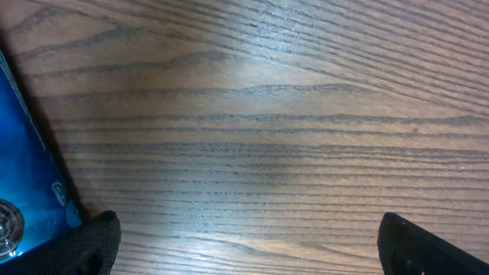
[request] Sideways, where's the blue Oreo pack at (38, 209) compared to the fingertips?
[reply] left 10.4 centimetres
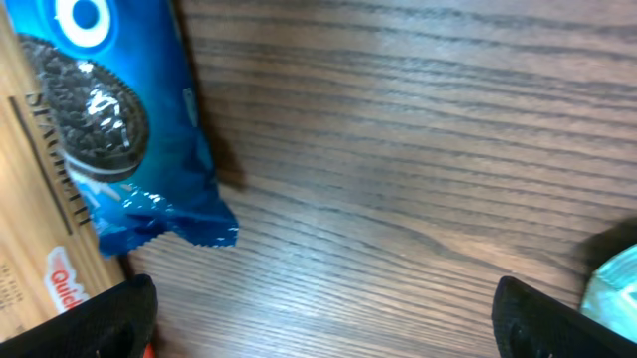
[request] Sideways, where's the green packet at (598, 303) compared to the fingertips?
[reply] right 13.4 centimetres
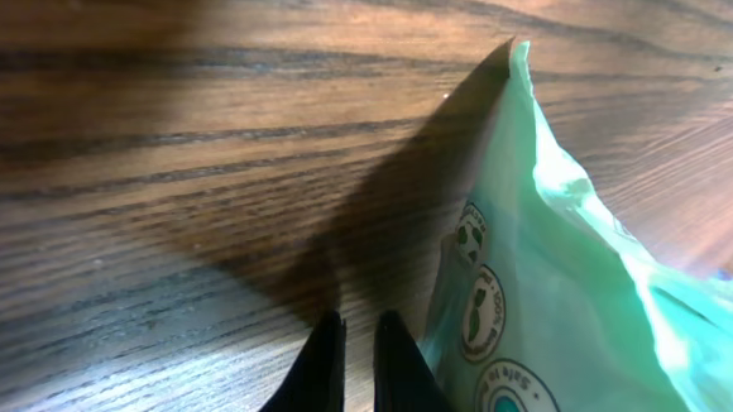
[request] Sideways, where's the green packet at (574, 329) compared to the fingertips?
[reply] right 3.4 centimetres
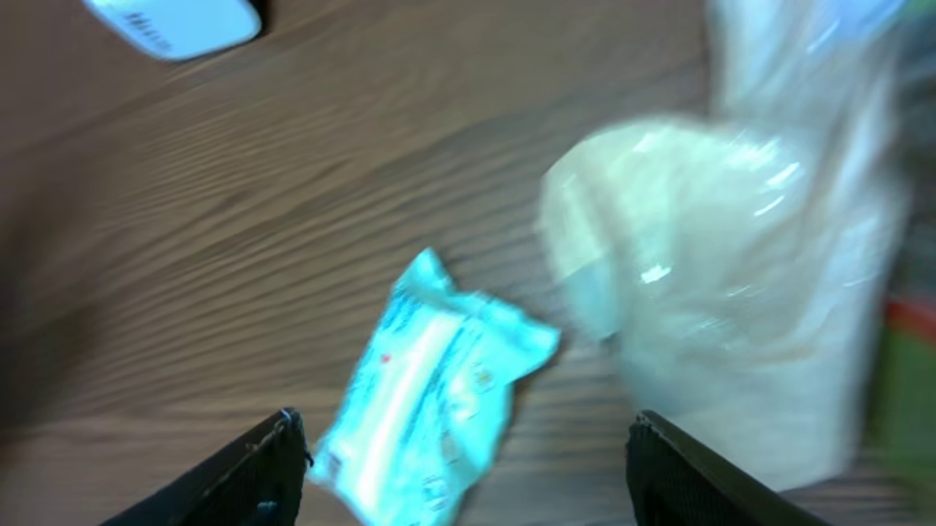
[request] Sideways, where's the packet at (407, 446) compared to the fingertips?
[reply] left 2.4 centimetres
